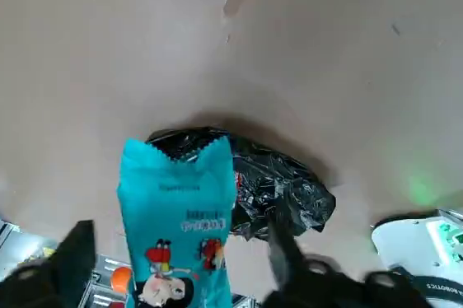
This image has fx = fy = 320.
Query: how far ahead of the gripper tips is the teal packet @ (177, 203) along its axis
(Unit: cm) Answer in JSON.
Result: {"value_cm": 5.3}
